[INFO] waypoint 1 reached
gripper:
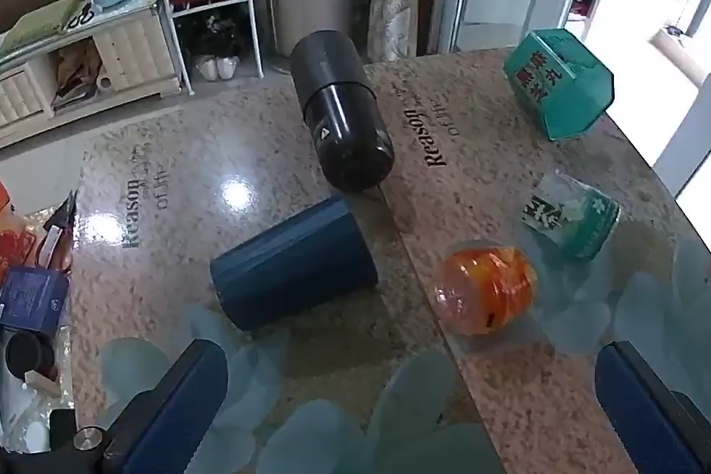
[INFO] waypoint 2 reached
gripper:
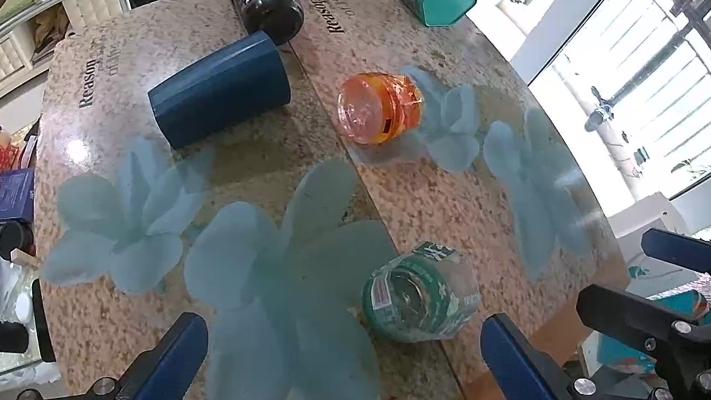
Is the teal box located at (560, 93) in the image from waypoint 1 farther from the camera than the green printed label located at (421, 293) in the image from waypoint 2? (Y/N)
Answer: Y
